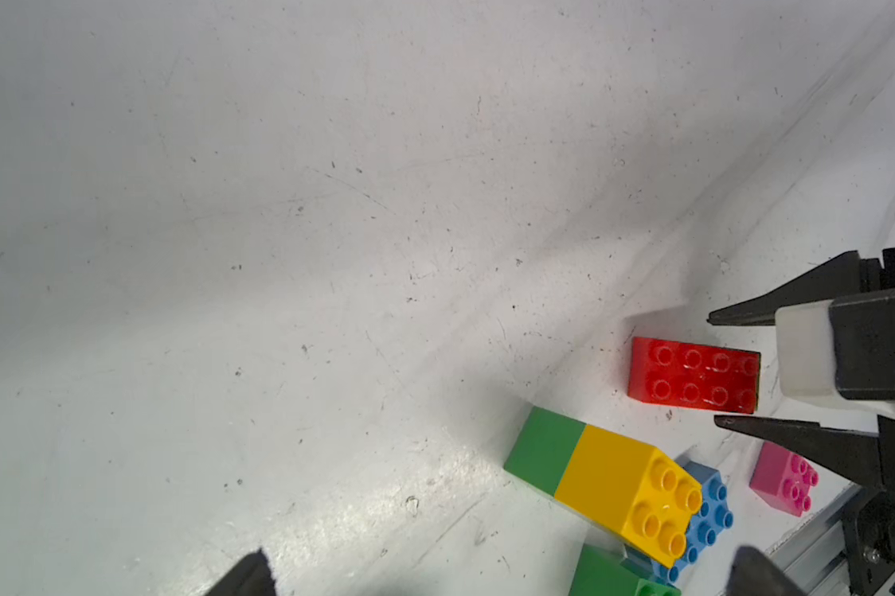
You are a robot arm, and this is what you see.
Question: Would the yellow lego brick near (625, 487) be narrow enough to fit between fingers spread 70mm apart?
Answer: Yes

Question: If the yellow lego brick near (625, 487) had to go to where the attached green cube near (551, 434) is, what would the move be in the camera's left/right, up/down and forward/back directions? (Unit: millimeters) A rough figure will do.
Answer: left: 20 / up: 5 / forward: 44

